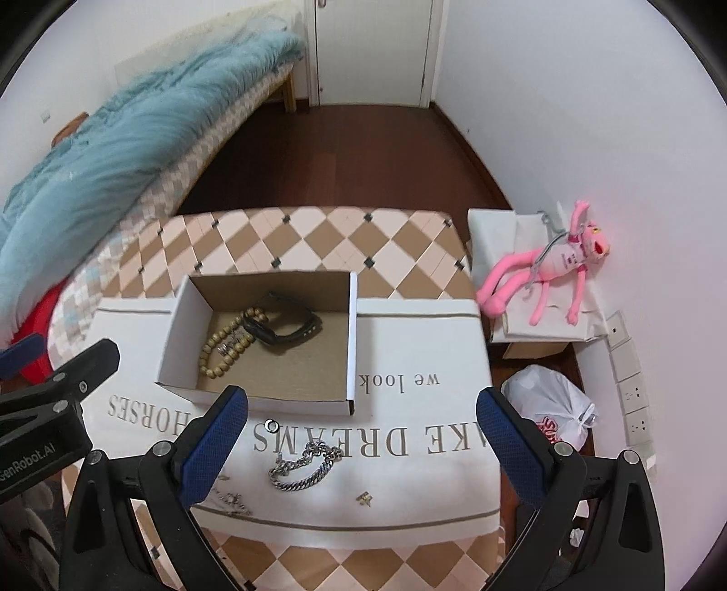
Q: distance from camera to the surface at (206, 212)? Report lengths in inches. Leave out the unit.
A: 41.6
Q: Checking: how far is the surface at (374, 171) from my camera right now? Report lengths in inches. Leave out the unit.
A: 47.7
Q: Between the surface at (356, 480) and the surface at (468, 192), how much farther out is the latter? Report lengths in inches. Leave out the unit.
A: 37.1
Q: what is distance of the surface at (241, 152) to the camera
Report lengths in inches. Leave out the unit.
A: 52.2
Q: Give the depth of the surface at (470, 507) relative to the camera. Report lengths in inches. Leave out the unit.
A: 8.2
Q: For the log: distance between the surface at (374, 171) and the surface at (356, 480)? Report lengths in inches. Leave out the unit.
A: 50.3
